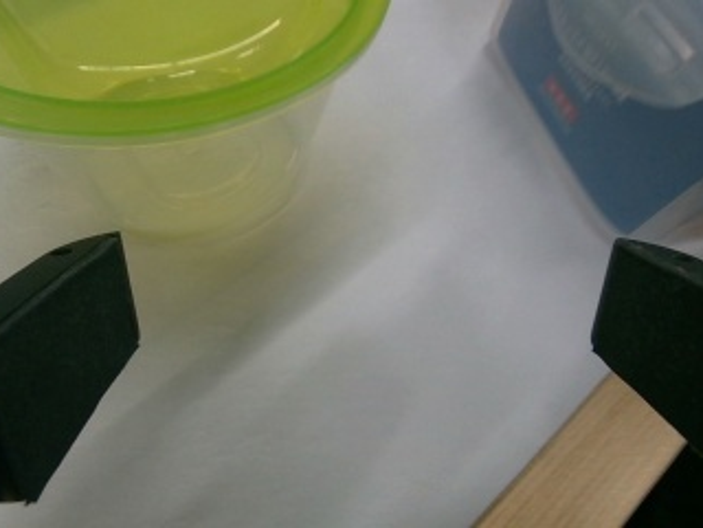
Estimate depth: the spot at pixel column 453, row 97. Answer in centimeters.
Estimated at 18.5 centimeters.
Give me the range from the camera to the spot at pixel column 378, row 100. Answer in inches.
I'd estimate 7.0 inches.
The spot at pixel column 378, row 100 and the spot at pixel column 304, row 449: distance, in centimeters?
12.5 centimeters
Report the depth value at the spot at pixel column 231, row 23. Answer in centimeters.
Looks like 18.5 centimeters.
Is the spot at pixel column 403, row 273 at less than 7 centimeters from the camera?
Nope.
